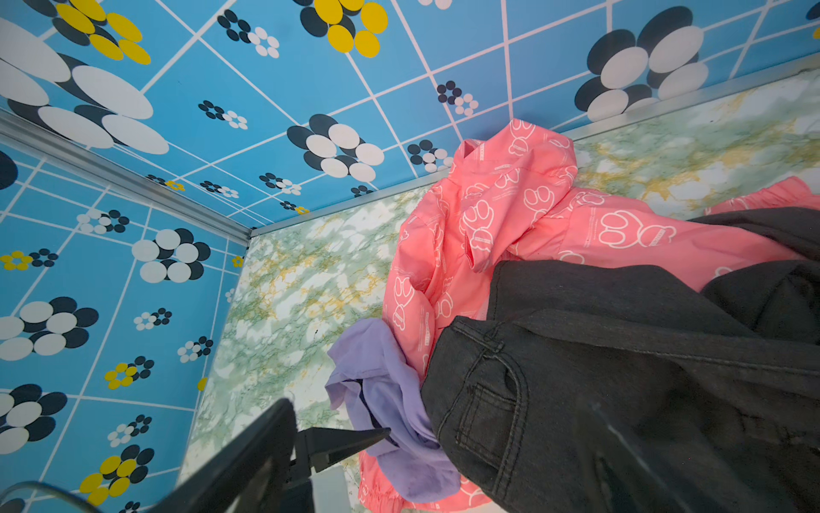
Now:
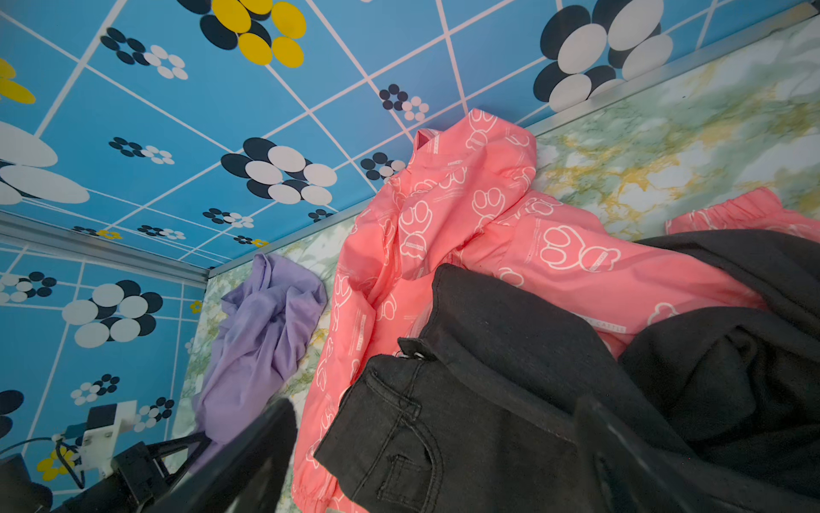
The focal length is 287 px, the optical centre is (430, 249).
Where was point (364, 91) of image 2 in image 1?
[425, 84]
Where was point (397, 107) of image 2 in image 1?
[450, 101]
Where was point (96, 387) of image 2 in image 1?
[153, 318]
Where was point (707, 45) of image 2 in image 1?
[739, 76]
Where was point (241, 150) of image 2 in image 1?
[306, 124]
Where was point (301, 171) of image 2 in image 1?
[354, 148]
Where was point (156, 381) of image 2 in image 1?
[200, 321]
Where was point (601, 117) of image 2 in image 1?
[634, 131]
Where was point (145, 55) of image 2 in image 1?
[249, 35]
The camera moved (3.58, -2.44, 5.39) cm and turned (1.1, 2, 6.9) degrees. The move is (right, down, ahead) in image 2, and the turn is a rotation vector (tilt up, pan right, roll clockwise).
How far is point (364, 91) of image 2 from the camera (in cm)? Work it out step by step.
Match in image 1: (425, 84)
Lens distortion: small, but non-square pixels can throw off triangulation
Depth by eye ≈ 37.7 cm
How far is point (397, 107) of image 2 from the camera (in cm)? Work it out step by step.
Match in image 1: (450, 101)
Lens distortion: small, but non-square pixels can throw off triangulation
Depth by eye ≈ 40.1 cm
